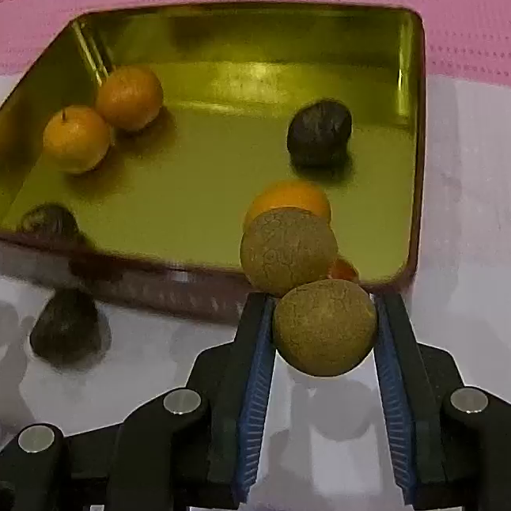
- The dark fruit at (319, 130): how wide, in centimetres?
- Looks like 3.3 cm.
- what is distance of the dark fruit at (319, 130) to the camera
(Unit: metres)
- Estimated at 0.246 m.
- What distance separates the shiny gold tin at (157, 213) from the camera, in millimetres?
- Estimated at 249 mm.
